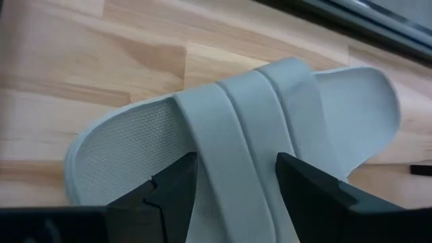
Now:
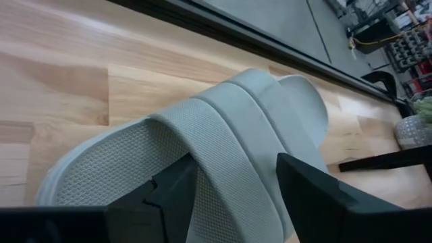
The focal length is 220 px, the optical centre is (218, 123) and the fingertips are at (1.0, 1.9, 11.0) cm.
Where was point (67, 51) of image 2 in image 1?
[156, 31]
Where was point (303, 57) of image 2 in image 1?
[401, 38]
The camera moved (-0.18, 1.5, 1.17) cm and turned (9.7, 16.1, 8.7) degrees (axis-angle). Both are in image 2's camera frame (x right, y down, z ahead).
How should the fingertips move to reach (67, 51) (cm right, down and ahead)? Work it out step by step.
Match in image 1: (156, 31)
Lens distortion: small
Without the rotation = (156, 31) rotated by (-9.7, -16.1, -8.7) degrees = (75, 79)
Disparity in y = 79 − 51 = 28 px
Pixels from centre = 79 − 123 = -44 px
Depth = (focal length × move down − pixels from centre × move ahead) / disparity = (220 × 1.5 − (-44) × 1.17) / 28 = (330 − (-51.48)) / 28 = 381.48 / 28 = 13.6 cm
Right of the camera ≈ -9.5 cm
Down from the camera ≈ -4.5 cm
Offset = (right, down, depth) − fingertips = (-9.5, -4.5, 13.6) − (1.0, 1.9, 11.0) = (-10.5, -6.4, 2.6) cm
Would the fingertips close on that exact spot? no
